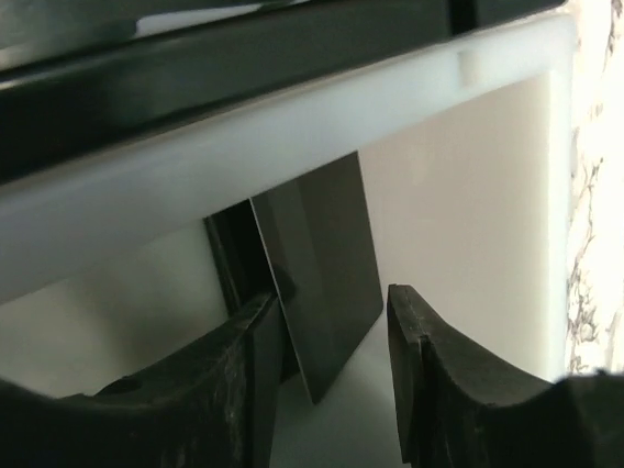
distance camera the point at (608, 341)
Roughly 0.361 meters.
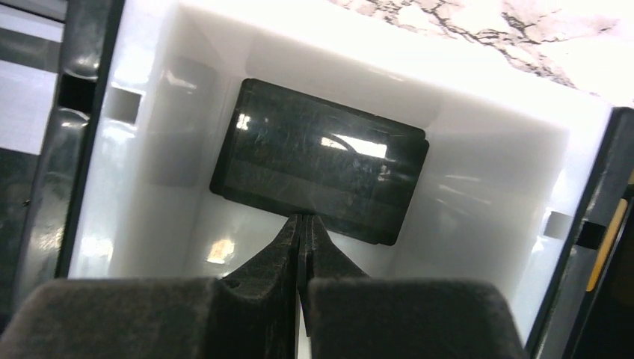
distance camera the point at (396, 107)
Roughly 0.120 meters.
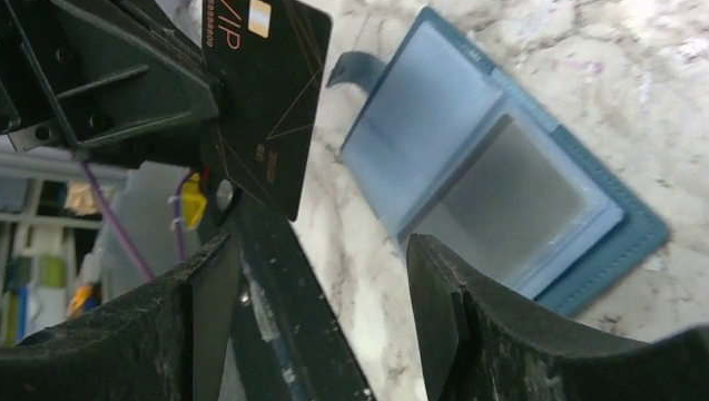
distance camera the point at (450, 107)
Roughly 0.231 meters.
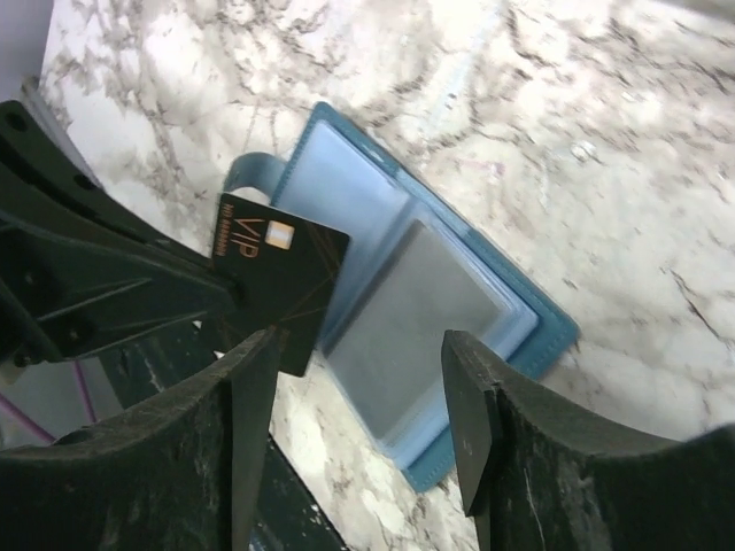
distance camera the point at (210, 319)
Roughly 0.227 meters.
